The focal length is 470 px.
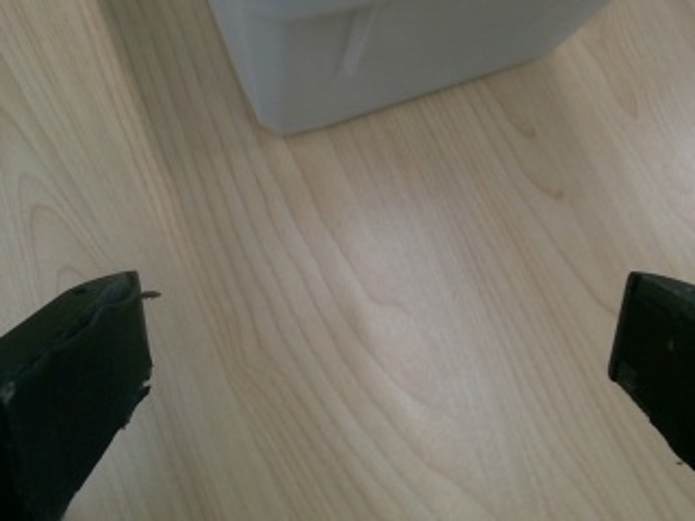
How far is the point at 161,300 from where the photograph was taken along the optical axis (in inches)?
8.02

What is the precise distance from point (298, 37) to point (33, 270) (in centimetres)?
15.2

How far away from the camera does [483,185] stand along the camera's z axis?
0.23m

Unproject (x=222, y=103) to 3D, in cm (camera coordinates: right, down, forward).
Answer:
(-5.7, -7.2, 21.5)

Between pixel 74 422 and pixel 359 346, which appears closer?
pixel 74 422

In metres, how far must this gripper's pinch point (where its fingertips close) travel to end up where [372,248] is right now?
0.11

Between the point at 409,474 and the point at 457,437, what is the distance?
0.089 feet

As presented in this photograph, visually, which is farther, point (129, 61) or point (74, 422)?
point (129, 61)

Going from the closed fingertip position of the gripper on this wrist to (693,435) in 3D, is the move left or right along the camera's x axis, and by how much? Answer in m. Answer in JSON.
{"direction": "right", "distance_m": 0.046}

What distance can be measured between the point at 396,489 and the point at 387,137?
0.16 meters

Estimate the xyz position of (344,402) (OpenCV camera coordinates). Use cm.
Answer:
(-0.2, 6.3, 21.0)

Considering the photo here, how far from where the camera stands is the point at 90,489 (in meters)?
0.19

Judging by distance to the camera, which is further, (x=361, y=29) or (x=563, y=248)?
(x=563, y=248)

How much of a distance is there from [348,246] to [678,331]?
15.2cm

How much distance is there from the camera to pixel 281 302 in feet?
0.69

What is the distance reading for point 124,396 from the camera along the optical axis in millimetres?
80

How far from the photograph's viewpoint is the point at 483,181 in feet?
0.75

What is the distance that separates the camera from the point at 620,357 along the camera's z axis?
88mm

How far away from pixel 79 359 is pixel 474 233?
7.40 inches

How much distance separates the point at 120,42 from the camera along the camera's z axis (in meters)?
0.21

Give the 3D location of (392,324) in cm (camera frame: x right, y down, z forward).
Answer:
(2.0, 2.9, 21.6)

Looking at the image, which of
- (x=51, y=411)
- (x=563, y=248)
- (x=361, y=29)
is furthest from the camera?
(x=563, y=248)

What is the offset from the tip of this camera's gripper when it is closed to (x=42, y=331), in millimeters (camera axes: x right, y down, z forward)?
(-51, 4, -46)

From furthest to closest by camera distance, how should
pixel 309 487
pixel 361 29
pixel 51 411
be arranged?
pixel 309 487 → pixel 361 29 → pixel 51 411

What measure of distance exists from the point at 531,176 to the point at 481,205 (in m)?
0.03

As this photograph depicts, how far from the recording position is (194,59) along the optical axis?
215 mm

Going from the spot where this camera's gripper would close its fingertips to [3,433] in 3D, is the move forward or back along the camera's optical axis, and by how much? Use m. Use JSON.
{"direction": "back", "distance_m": 0.058}
